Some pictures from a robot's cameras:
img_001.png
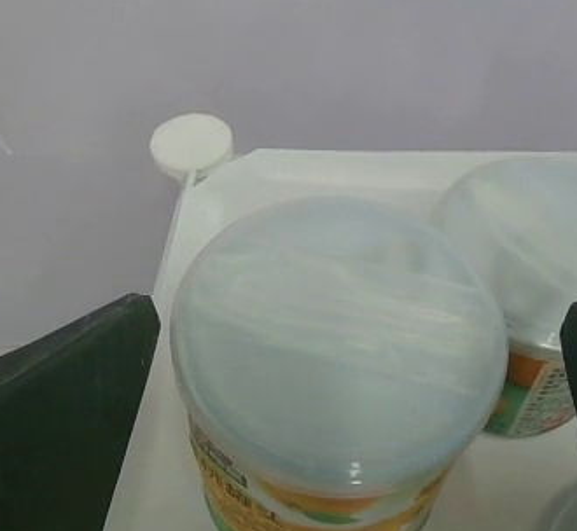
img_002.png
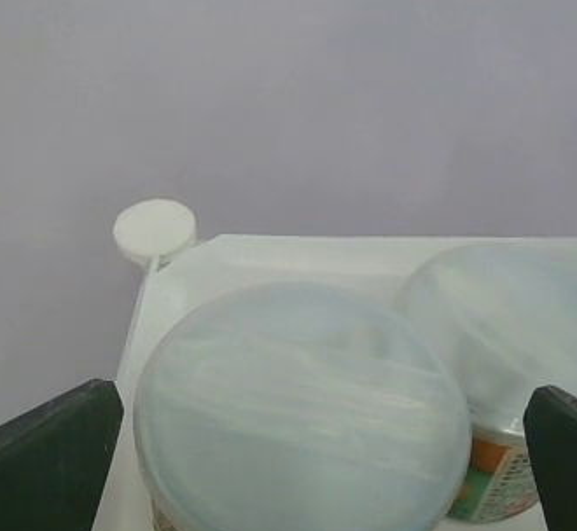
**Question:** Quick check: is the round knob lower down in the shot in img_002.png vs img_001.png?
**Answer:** yes

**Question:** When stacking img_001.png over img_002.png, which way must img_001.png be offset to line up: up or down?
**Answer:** down

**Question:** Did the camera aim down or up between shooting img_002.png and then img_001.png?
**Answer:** down

